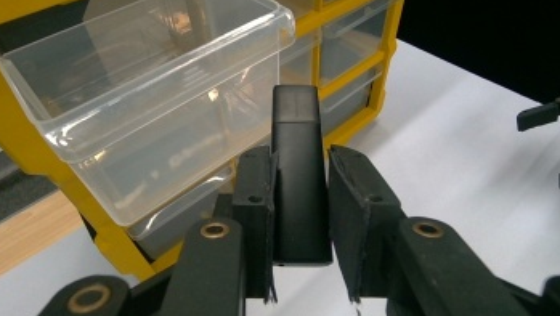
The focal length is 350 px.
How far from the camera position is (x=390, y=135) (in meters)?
0.510

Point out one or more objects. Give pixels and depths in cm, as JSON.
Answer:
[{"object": "black rectangular block", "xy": [296, 124], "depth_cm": 9.7}]

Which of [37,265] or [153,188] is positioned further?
[37,265]

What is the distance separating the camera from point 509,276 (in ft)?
1.231

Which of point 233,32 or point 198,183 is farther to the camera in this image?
point 198,183

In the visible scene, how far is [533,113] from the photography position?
0.406 m

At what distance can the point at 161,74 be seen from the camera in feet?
0.431

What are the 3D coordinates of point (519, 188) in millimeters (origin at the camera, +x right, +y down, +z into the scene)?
(297, 38, 445)

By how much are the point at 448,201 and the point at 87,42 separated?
41.9 cm

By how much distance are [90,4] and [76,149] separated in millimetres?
111

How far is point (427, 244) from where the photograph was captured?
66 mm

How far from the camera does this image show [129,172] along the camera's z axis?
0.525 ft

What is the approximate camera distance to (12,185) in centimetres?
126.2

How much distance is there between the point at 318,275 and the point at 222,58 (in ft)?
0.970

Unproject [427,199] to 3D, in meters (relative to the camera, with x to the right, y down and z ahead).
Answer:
(0.182, 0.051, 0.438)

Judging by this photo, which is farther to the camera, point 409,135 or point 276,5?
point 409,135

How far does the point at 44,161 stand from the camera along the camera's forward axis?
20.4cm

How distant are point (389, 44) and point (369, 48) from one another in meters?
0.030
